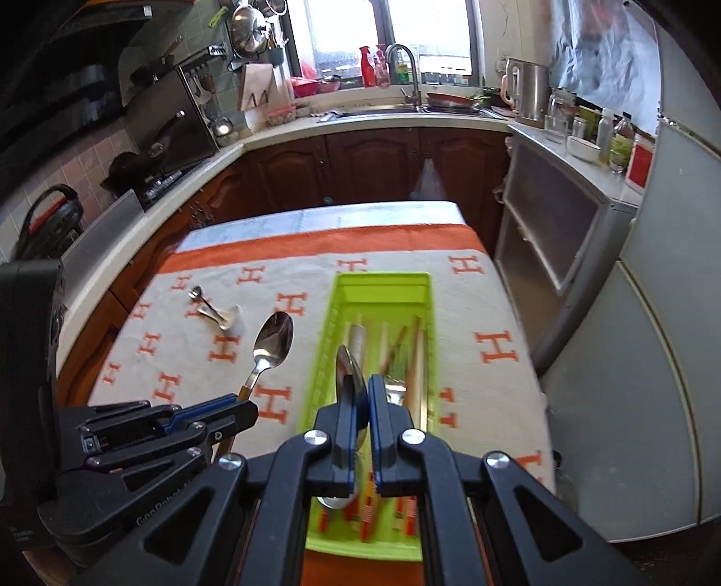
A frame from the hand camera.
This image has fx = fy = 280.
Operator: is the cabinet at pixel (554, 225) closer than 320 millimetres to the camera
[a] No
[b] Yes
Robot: [a] No
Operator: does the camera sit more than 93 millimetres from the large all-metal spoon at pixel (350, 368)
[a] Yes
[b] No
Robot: [a] Yes
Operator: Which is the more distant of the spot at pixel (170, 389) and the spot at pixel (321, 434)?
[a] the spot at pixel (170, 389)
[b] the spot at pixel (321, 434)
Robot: [a] the spot at pixel (170, 389)
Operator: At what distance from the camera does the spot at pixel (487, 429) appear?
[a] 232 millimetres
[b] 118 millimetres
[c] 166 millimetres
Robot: [a] 232 millimetres
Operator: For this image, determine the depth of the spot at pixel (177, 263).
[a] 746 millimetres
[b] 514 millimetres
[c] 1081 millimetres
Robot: [b] 514 millimetres
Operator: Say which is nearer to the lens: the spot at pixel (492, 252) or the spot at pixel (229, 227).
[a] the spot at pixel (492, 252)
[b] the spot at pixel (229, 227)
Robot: [b] the spot at pixel (229, 227)
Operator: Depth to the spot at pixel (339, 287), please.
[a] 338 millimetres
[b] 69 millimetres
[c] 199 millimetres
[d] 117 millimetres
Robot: [a] 338 millimetres
